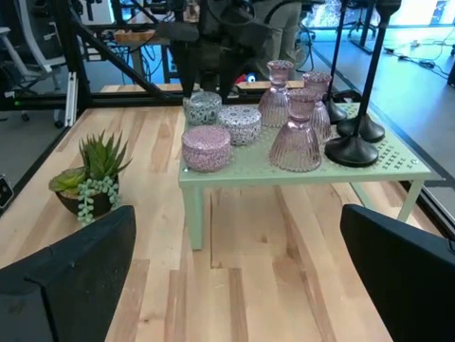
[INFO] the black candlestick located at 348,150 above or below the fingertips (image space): Above.
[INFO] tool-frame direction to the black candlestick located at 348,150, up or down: Down.
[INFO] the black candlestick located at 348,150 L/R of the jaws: Right.
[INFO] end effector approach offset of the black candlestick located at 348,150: 11.4 inches.
